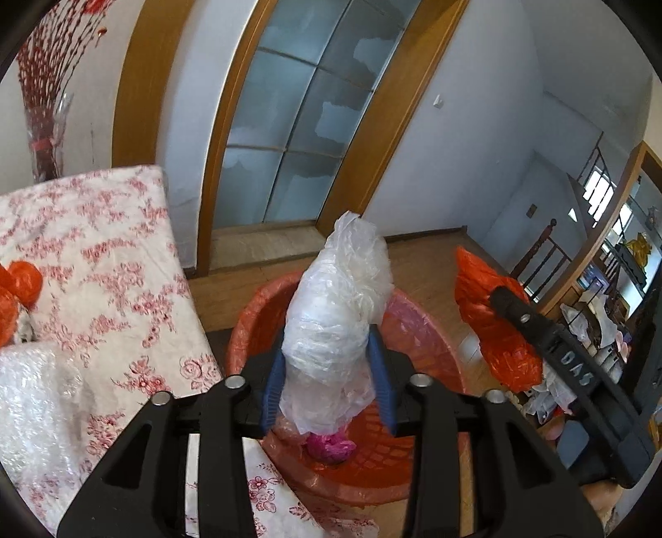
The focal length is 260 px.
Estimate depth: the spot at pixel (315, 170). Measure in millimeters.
1546 mm
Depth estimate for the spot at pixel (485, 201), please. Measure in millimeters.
3309 mm
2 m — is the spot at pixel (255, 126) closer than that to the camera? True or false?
true
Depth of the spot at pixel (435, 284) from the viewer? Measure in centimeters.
201.9 cm
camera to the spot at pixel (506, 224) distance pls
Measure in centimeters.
398.1 cm
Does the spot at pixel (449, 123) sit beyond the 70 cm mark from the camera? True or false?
true
